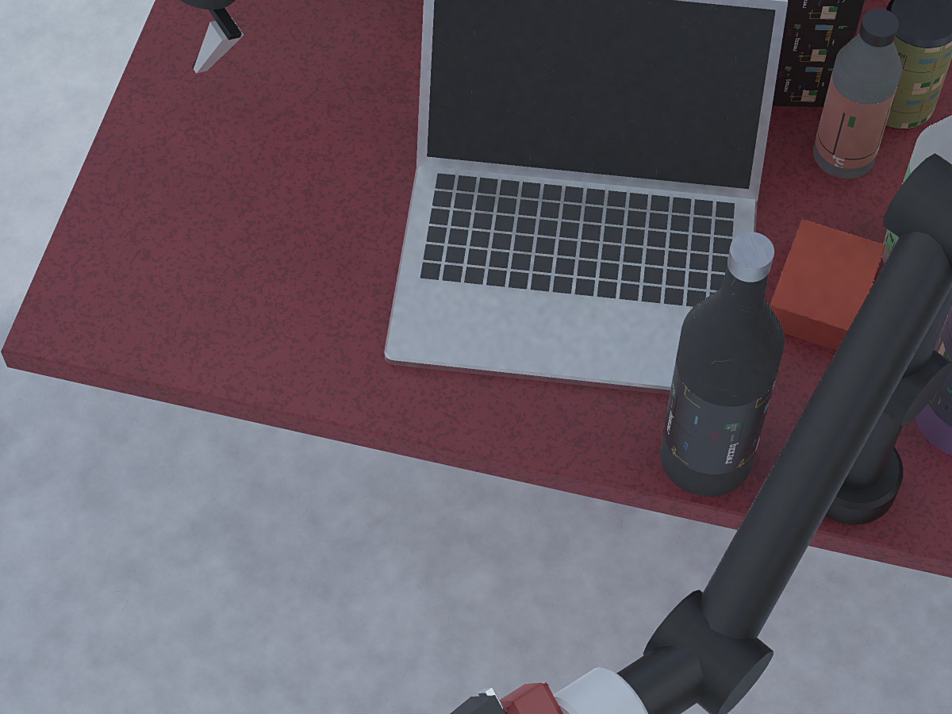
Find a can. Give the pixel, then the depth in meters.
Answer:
(920, 59), 1.633 meters

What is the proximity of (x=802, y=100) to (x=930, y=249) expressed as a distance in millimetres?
555

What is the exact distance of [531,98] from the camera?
64.63 inches

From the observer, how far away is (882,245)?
5.300 ft

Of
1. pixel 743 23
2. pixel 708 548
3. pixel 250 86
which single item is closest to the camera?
pixel 743 23

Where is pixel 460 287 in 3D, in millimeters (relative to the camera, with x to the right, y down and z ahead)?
(-13, -59, 1623)

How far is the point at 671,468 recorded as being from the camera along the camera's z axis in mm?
1527

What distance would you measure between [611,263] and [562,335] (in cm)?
8.4

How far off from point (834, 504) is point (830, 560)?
3.197 ft

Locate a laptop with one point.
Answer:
[579,182]

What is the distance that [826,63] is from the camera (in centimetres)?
168.1

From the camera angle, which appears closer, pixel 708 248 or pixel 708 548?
pixel 708 248

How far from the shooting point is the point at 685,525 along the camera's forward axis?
8.110 feet

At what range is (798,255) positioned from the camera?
1.61m

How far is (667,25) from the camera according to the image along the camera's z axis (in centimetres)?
159.3

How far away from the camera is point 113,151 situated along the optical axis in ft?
5.61

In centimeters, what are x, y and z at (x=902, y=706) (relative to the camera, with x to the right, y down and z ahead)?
(52.7, 43.1, 234.6)

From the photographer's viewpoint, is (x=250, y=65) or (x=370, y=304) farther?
(x=250, y=65)

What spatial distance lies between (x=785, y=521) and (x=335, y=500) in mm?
1338
